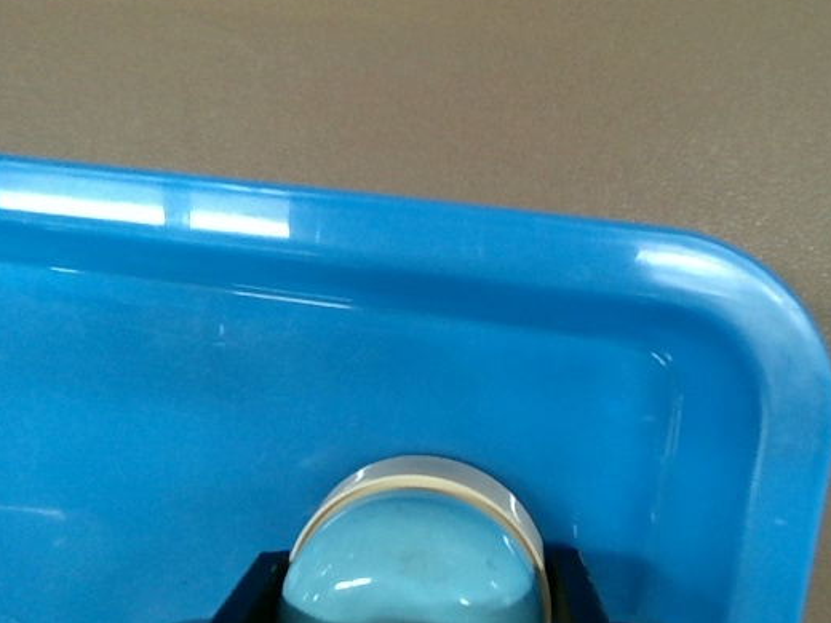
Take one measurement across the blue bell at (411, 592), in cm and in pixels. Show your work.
Physical span ≈ 5.7 cm
Opposite edges: (282, 592), (550, 592)
Span in the image = 550 − 282 = 268 px
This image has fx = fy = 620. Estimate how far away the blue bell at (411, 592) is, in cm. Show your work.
Distance = focal length × physical span / span in the image = 620 × 5.7 / 268 = 13.2 cm
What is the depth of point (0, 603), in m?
0.18
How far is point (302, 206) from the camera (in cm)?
12.3
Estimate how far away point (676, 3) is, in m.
0.14
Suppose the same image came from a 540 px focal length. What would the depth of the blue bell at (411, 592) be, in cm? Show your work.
Distance = focal length × physical span / span in the image = 540 × 5.7 / 268 = 11.5 cm
